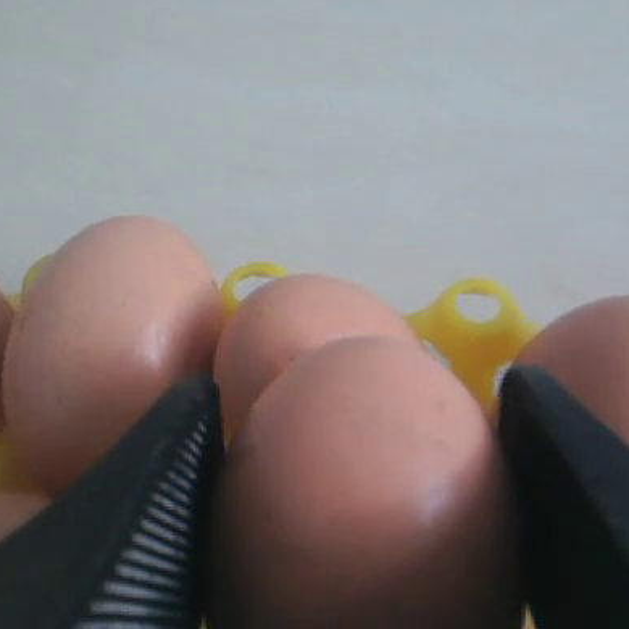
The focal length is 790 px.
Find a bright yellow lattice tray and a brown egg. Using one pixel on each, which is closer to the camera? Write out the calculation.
Bright yellow lattice tray: pixel (478, 347), depth ≈ 16.3 cm
Brown egg: pixel (363, 508), depth ≈ 8.6 cm
Comparison: 8.6 < 16.3
Answer: brown egg
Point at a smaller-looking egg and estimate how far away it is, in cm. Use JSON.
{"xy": [295, 313], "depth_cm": 14.1}
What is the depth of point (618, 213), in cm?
23.3
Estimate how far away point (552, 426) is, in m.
0.096
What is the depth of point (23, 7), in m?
0.315
